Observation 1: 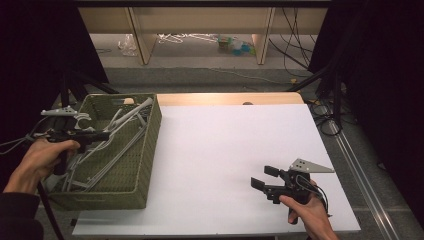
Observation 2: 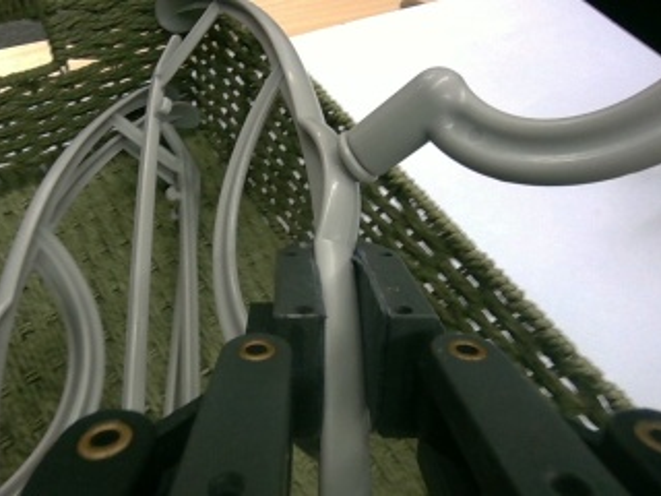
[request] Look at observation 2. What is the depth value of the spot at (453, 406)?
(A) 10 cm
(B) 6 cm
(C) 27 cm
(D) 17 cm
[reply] B
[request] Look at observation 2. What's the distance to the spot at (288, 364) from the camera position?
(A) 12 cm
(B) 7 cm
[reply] B
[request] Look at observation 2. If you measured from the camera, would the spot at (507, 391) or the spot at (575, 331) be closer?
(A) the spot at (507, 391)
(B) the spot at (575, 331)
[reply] A
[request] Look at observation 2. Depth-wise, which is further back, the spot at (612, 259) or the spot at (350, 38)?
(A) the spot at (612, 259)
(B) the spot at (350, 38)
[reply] B
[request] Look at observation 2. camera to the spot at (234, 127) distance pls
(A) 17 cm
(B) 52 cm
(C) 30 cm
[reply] C
